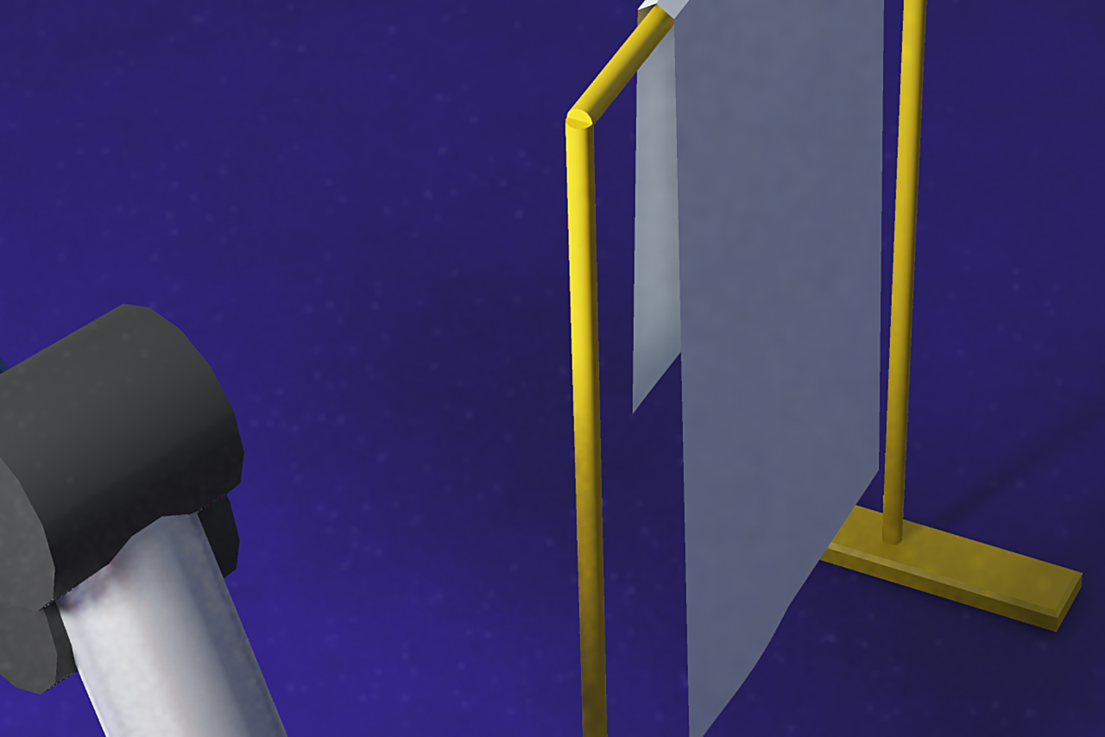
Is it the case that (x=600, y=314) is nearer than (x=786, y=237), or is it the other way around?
(x=786, y=237)

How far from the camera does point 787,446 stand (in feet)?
4.675

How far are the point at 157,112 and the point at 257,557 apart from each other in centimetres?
33.3

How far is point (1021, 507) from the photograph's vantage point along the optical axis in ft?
5.468

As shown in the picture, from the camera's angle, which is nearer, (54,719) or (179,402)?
(179,402)

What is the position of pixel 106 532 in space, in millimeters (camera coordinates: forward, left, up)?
(1119, 129, -47)

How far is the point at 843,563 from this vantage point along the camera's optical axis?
5.367ft

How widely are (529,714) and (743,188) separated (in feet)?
1.131

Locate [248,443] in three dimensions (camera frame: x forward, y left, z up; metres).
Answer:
(1.712, 0.135, -0.033)

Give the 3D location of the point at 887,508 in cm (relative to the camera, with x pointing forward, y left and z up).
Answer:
(162.0, -14.1, -5.9)

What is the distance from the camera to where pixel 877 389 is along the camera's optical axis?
1.507 metres

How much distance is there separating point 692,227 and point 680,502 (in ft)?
1.358

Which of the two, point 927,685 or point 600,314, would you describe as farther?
point 600,314

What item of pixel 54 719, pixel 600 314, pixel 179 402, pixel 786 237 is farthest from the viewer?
pixel 600 314

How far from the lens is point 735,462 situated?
1.374 m

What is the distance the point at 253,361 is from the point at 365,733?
24.7cm

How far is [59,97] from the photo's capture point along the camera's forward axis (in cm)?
191.6

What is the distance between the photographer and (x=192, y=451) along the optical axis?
1.133 meters

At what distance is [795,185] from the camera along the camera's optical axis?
4.450 feet

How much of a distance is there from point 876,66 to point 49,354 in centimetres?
39.2

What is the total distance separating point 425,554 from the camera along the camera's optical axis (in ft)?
5.423

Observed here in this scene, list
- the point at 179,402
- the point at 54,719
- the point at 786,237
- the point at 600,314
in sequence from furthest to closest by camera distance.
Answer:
1. the point at 600,314
2. the point at 54,719
3. the point at 786,237
4. the point at 179,402

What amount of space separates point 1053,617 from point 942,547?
60mm
